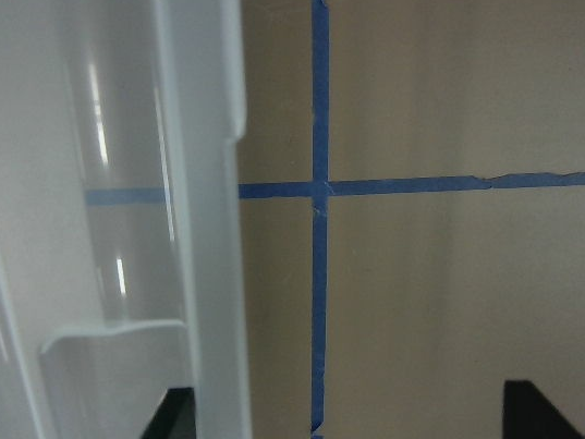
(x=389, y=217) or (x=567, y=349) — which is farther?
(x=567, y=349)

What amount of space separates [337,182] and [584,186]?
6.80 inches

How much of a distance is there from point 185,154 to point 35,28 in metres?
0.10

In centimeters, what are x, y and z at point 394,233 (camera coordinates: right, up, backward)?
(6.9, -1.0, -34.1)

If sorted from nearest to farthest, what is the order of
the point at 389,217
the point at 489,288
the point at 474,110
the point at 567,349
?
the point at 474,110 → the point at 389,217 → the point at 489,288 → the point at 567,349

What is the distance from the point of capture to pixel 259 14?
28.3 centimetres

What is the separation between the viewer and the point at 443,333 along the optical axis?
376mm

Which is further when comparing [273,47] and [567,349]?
[567,349]

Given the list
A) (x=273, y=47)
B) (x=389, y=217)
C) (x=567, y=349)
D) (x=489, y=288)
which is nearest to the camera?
(x=273, y=47)

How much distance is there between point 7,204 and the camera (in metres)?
0.31

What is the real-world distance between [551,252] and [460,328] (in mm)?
86

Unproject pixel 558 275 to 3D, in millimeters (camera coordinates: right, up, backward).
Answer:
(195, -41, -366)

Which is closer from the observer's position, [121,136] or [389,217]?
[121,136]

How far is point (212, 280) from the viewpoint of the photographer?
343 millimetres

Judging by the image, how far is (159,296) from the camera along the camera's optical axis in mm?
343

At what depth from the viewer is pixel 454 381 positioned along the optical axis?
394 mm

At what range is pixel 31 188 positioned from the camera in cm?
30.8

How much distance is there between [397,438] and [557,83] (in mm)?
293

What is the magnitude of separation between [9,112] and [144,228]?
100 millimetres

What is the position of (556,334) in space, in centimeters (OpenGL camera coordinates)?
(20.4, -9.0, -38.7)

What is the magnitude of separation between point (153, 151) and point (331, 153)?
0.356ft

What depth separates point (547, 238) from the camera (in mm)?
354

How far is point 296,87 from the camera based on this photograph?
300 mm
